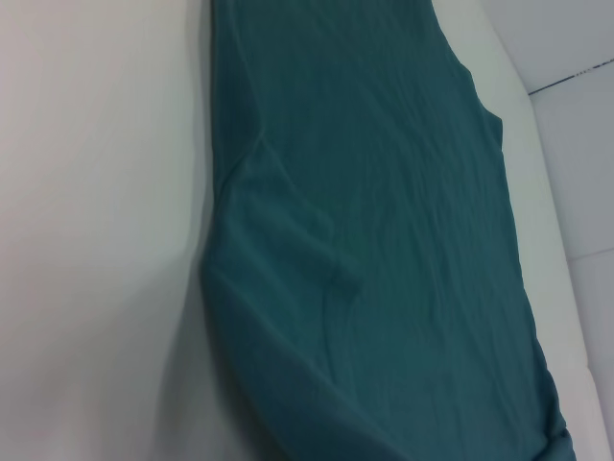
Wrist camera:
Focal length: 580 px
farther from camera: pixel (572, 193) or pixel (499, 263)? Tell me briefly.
Looks like pixel (572, 193).

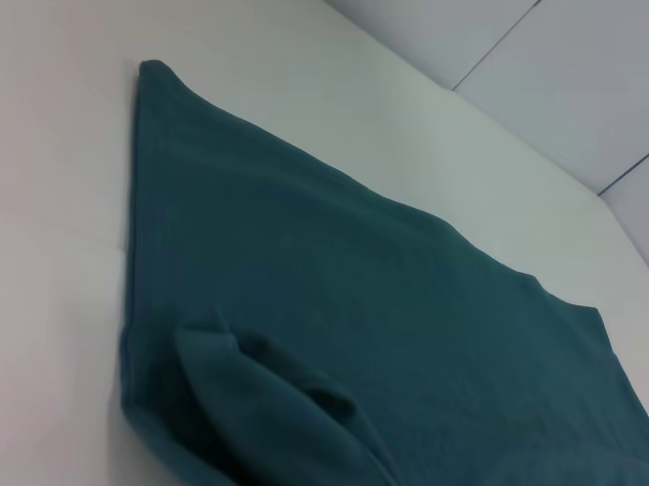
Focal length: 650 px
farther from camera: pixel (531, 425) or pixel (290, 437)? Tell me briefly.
Looks like pixel (531, 425).

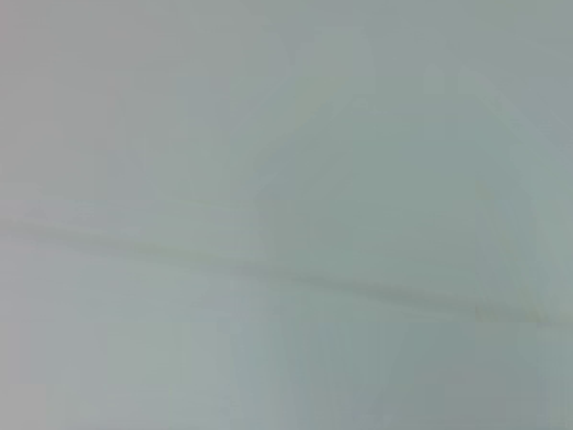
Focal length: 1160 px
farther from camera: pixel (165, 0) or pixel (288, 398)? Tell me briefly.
Looks like pixel (165, 0).

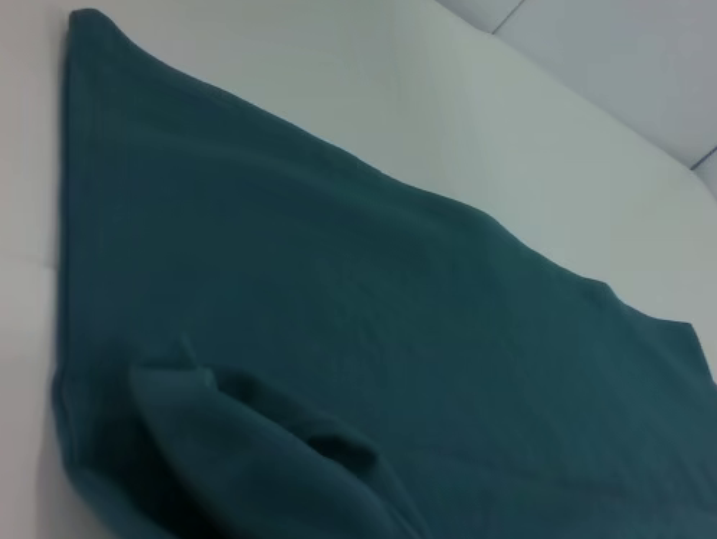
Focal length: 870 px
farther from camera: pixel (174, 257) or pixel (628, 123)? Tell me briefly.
Looks like pixel (628, 123).

